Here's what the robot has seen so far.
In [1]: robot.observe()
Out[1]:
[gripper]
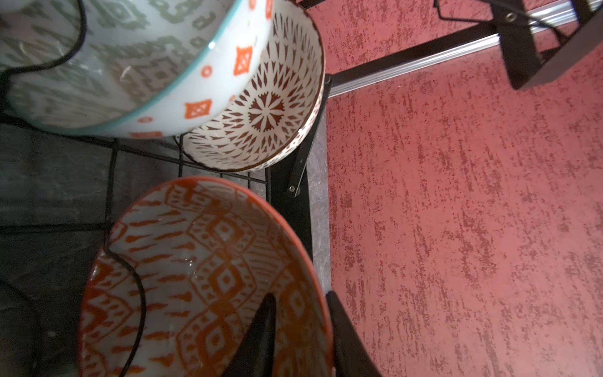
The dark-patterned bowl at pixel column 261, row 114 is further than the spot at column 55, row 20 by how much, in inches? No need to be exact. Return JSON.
{"estimate_in": 3}

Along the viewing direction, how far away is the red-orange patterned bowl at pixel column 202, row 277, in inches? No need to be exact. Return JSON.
{"estimate_in": 5}

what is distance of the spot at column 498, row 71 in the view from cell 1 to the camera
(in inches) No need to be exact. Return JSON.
{"estimate_in": 19}

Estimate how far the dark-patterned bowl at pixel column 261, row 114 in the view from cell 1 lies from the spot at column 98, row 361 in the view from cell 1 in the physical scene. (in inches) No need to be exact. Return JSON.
{"estimate_in": 7}

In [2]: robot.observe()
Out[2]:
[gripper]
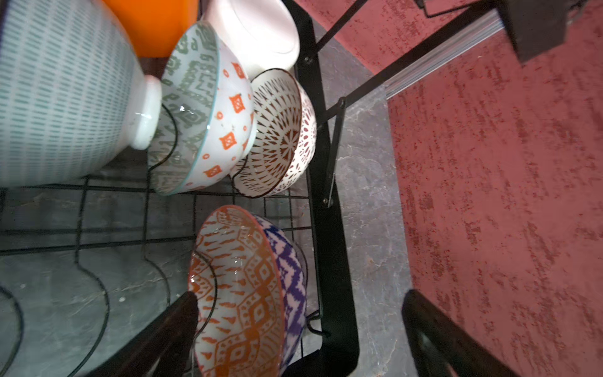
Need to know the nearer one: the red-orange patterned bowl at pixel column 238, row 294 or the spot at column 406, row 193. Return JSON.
{"estimate": "red-orange patterned bowl at pixel column 238, row 294"}

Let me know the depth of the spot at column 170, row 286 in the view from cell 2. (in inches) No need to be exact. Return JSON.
{"estimate_in": 7}

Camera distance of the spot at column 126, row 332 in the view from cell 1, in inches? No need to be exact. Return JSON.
{"estimate_in": 4}

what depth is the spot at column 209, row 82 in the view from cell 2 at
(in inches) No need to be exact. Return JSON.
{"estimate_in": 8}

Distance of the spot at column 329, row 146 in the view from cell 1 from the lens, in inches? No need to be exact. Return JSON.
{"estimate_in": 25}

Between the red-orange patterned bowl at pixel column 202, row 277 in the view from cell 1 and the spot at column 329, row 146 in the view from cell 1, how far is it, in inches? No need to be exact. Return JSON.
{"estimate_in": 22}

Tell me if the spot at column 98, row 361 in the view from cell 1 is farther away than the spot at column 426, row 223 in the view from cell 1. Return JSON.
{"estimate": false}

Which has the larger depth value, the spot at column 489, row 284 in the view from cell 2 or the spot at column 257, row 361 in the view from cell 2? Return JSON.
{"estimate": "spot at column 489, row 284 in the view from cell 2"}

